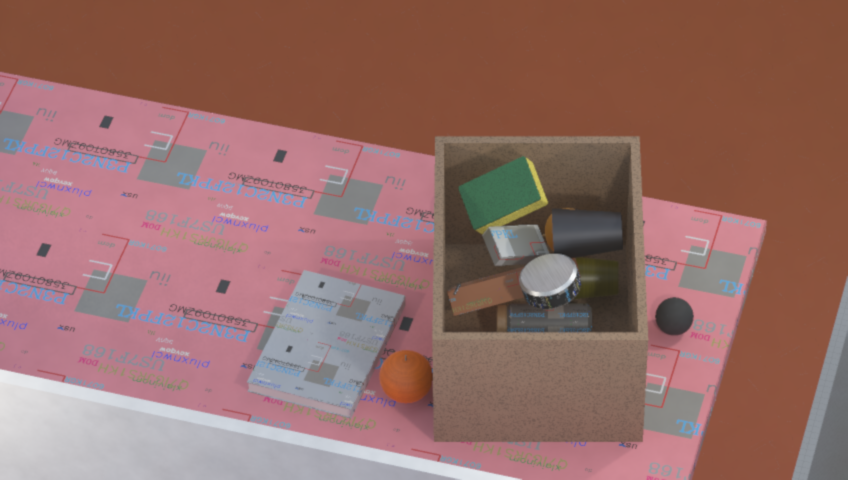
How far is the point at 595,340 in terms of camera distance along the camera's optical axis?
16.183 feet

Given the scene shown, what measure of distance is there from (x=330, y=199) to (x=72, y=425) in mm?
922

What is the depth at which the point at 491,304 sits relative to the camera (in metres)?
5.154

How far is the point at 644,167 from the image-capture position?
6468 mm

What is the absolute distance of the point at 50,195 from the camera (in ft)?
17.854

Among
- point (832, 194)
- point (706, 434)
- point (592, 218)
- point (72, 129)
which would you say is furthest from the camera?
point (832, 194)

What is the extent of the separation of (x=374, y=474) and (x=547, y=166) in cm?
86.1

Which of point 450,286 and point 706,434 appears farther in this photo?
point 706,434

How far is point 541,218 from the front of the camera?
531.4 centimetres

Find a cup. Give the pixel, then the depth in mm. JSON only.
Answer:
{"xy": [586, 232], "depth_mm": 5108}

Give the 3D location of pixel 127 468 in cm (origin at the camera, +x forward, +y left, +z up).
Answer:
(465.2, 38.9, -30.0)

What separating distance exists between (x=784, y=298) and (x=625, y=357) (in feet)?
4.375

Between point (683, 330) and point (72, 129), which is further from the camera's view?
point (72, 129)

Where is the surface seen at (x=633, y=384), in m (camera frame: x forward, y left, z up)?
(4.999, -0.295, -0.204)

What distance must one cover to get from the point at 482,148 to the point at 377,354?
0.339m

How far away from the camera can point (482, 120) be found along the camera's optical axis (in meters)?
6.556

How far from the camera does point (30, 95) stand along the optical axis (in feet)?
18.352

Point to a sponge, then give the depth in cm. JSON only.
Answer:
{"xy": [503, 195], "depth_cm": 512.9}

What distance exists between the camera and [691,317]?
520.3 centimetres
